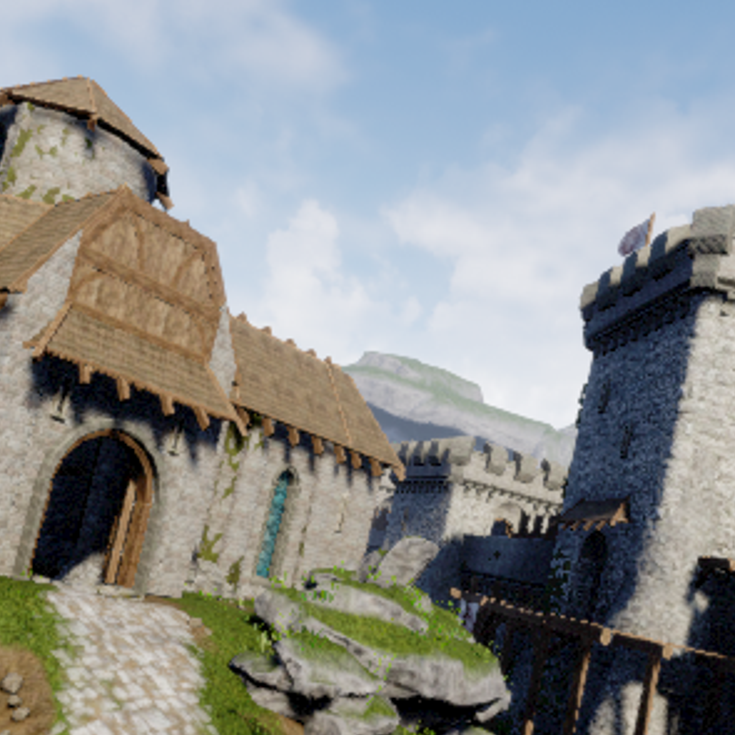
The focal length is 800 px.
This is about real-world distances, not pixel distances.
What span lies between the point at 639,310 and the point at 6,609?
1262 inches

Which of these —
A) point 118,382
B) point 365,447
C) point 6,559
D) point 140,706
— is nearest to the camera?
point 140,706

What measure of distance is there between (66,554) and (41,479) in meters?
10.8

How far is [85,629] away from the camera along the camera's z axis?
561 inches

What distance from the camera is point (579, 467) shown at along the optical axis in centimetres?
4136

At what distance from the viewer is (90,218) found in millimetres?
17590

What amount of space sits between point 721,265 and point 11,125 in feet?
87.8

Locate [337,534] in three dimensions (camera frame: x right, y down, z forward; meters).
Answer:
(-1.23, 6.38, 29.73)

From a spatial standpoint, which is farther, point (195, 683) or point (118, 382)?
point (118, 382)

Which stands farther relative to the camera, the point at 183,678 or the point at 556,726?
the point at 556,726

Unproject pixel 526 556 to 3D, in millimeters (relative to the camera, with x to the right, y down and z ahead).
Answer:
(9276, 11568, 48805)

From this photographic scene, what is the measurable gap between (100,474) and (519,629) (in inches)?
1028

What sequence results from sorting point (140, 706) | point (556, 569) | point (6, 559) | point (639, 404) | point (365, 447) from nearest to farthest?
point (140, 706)
point (6, 559)
point (365, 447)
point (639, 404)
point (556, 569)

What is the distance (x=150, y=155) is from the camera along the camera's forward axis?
22749 mm

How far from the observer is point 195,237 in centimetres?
2004

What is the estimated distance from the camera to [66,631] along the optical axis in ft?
45.5

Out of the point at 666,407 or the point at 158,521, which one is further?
the point at 666,407

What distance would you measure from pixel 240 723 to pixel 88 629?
3.46 m

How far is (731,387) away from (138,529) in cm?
2502

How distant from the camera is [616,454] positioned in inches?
1487

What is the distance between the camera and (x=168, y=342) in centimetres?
1935

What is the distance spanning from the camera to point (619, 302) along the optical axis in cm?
4124

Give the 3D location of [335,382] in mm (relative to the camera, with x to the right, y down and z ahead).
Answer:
(-1410, 694, 31103)
